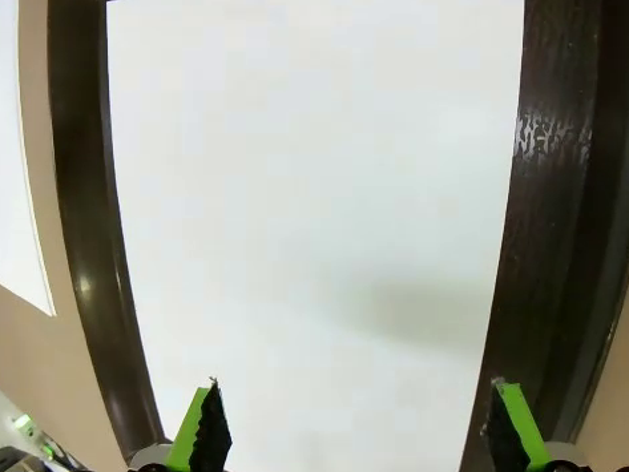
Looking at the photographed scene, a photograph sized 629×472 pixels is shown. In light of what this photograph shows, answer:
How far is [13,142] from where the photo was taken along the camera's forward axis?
33.6cm

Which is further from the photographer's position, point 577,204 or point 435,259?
point 435,259

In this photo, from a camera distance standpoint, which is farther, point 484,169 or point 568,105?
point 484,169

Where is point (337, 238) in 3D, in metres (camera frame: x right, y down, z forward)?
(0.009, 0.001, 0.196)

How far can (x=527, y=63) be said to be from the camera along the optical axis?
0.138 metres

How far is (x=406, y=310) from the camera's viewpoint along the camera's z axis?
0.189 m

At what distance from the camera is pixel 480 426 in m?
0.186

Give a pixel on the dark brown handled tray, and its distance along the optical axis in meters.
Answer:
(579, 186), 0.140 meters

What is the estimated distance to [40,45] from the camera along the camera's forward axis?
0.282m

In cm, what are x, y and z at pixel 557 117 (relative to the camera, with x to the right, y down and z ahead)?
(7.7, -3.9, 13.7)

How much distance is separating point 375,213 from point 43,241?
0.296m

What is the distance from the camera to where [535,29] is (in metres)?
0.133

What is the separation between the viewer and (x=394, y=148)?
172mm

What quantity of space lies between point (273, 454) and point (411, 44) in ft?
0.764

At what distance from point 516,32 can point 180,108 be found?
0.509 feet

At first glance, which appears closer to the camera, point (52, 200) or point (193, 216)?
point (193, 216)

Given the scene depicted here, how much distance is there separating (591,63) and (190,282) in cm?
21.4

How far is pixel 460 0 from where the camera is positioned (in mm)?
143
